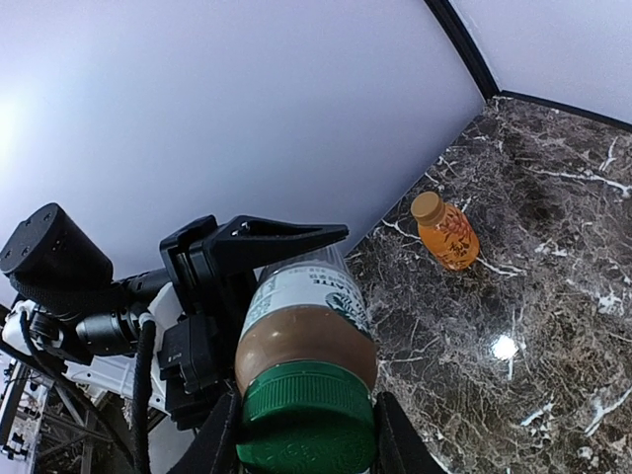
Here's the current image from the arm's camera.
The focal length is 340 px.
1. The surface at (111,172) vs the bottle at (301,316), which is nearer the lens?
the bottle at (301,316)
2. Work out whether the surface at (467,295) or the surface at (170,240) is the more distant one.
the surface at (467,295)
3. Estimate, in the real 3D scene, the distance from the bottle at (301,316) to the surface at (541,223). Roughly is fine.
16 inches
4. The surface at (423,405) is how far from the camera? Roughly is fine.
14 inches
5. What's the camera's distance to the surface at (430,122)? Roughly is fine.
24 inches
6. What is the distance between the camera and the surface at (78,197)? Roughly is fine.
19 inches
